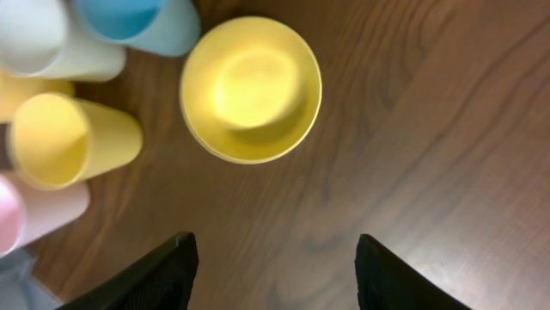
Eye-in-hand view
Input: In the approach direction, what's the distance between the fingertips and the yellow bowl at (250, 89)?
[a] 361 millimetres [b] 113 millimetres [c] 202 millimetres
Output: [c] 202 millimetres
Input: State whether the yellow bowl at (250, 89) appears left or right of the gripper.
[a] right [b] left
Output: [b] left
